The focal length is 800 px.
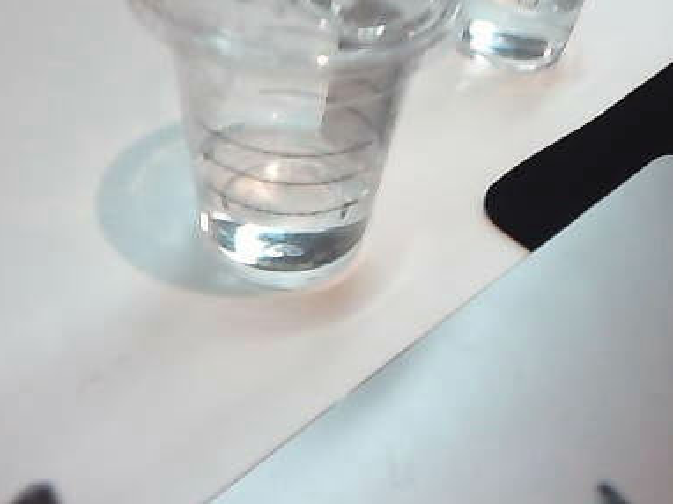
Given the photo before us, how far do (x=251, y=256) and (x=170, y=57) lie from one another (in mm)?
151

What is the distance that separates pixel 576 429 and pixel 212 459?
4.18 inches

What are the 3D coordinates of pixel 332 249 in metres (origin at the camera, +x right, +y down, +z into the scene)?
(-0.002, -0.001, 0.288)

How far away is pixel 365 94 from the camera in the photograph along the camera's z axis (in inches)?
9.13

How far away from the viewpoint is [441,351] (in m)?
0.245

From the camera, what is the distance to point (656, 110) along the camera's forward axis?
38.8cm

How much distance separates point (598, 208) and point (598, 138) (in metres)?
0.079

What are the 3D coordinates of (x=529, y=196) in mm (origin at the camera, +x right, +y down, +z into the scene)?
(81, -23, 331)

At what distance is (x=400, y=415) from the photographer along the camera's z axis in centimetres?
22.8

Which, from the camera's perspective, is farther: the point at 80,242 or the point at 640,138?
the point at 640,138

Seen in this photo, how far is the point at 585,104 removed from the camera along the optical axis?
0.400 m

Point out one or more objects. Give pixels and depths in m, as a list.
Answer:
- bench (0, 215): 0.305 m

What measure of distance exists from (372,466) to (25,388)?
0.363 ft

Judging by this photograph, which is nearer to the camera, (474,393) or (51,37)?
(474,393)

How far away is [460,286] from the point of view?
30.0 cm

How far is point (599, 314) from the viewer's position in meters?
0.262

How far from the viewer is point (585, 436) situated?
0.228 meters

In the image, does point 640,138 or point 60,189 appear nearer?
point 60,189
